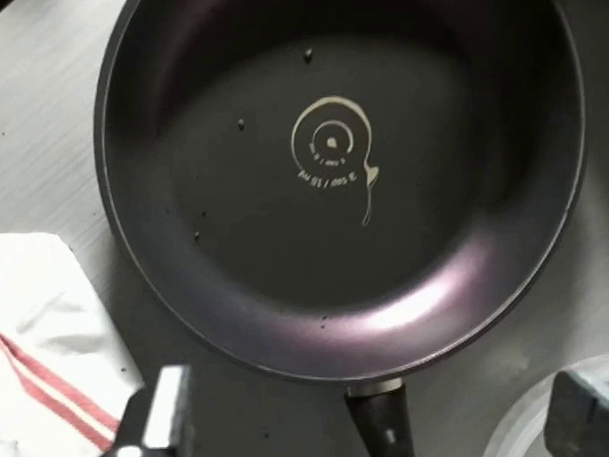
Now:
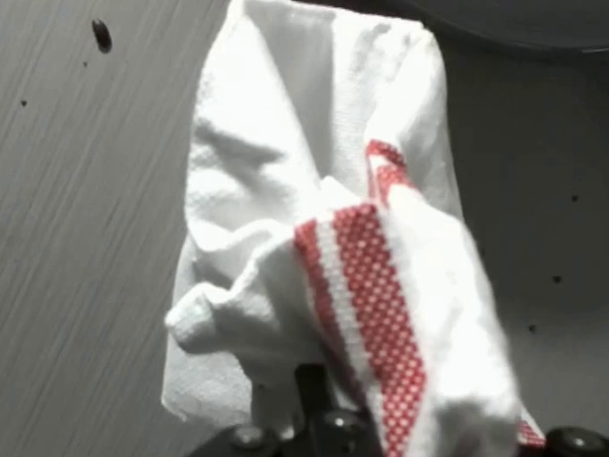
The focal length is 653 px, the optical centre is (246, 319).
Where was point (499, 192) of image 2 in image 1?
[223, 412]
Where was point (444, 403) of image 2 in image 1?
moved
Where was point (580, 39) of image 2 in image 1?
[262, 358]
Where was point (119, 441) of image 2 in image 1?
out of view
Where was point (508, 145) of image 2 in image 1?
[237, 387]
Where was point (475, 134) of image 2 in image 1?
[218, 373]
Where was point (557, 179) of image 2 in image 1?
[262, 418]
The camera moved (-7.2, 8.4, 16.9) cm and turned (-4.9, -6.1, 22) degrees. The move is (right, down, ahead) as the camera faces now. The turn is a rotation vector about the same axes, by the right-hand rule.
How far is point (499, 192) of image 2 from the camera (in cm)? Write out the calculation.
Match in image 1: (223, 412)
Lens distortion: small
With the camera's turn undone = (223, 412) rotated by (4.9, 6.1, -22) degrees = (317, 346)
Parallax in x = 317 - 499 = -182 px
Pixels from centre = 317 - 246 = 71 px
Depth = (focal length * move right - pixels from centre * move ahead) / parallax = (653 * (-7.2) - 71 * 16.9) / (-182) = (-4701.6 - 1199.9) / (-182) = -5901.5 / (-182) = 32.4 cm
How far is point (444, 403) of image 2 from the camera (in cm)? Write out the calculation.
Match in image 1: it moved, so can't triangulate
Estimated depth ≈ 11.4 cm
